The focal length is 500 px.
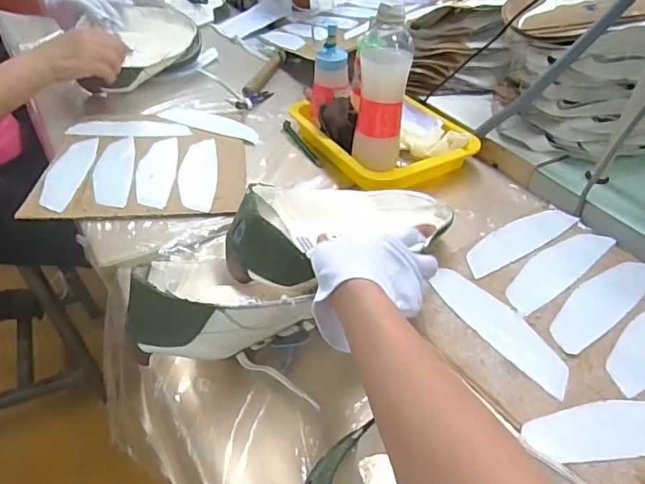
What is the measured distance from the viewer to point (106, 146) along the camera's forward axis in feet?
2.389

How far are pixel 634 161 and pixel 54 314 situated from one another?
43.91 inches

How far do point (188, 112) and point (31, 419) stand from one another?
823 millimetres

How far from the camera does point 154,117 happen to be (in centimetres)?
80.1

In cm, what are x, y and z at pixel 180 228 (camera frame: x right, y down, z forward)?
(-16.8, -1.5, 59.8)

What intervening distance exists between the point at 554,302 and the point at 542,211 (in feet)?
0.517

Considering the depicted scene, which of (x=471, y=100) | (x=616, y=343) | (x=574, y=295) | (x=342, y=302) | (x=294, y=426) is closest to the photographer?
(x=342, y=302)

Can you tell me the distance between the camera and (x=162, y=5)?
952mm

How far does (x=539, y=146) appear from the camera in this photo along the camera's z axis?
686 millimetres

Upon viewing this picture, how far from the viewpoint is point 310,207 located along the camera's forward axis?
58.3 cm

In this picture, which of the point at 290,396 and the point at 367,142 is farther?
the point at 367,142

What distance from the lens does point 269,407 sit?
0.425m

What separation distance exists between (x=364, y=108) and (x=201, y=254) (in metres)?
0.270

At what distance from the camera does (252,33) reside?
108.6cm

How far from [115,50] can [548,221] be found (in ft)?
2.189

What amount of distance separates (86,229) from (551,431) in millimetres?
531

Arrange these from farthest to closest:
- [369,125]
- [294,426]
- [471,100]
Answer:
[471,100], [369,125], [294,426]

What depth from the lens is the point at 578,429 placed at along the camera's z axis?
402mm

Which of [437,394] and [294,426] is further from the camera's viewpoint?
[294,426]

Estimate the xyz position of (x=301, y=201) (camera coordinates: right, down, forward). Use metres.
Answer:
(-0.024, -0.046, 0.582)

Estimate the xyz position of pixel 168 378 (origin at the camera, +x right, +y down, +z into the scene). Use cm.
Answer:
(-13.9, 12.4, 45.1)

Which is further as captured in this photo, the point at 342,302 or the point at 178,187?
the point at 178,187

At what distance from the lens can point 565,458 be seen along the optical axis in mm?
386
